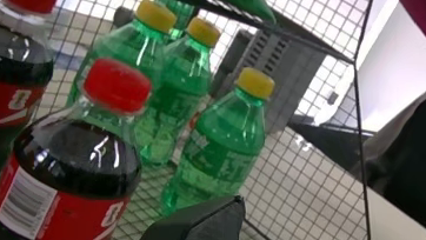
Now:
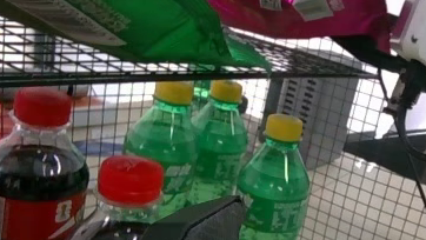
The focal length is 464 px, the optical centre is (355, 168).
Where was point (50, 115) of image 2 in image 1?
[33, 0]
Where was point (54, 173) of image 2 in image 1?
[21, 58]
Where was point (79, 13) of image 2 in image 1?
out of view
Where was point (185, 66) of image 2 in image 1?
out of view
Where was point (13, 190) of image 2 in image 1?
out of view
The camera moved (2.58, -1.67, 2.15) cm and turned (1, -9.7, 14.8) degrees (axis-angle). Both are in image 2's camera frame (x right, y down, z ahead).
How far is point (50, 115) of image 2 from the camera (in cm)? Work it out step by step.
Match in image 1: (33, 0)
Lens distortion: too large to triangulate
Estimated depth ≈ 27.6 cm
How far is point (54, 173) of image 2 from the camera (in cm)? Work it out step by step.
Match in image 1: (21, 58)
Lens distortion: too large to triangulate
Estimated depth ≈ 28.8 cm
